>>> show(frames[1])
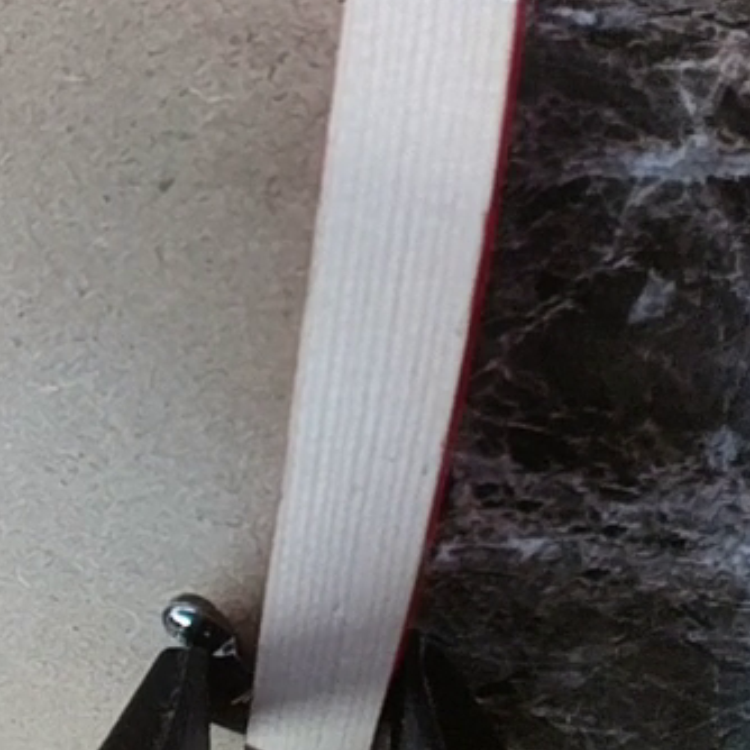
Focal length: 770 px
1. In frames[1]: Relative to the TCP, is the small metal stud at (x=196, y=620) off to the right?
no
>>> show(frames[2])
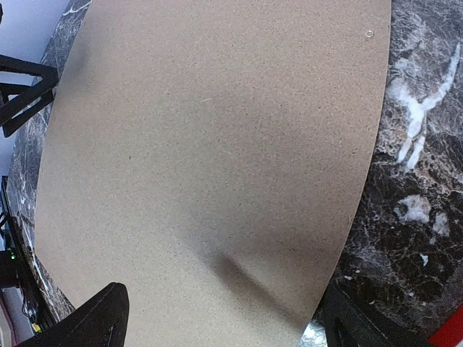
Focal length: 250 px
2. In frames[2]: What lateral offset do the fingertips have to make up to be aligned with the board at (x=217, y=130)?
left: 4 mm
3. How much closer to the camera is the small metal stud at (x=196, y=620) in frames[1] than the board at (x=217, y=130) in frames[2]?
29 mm
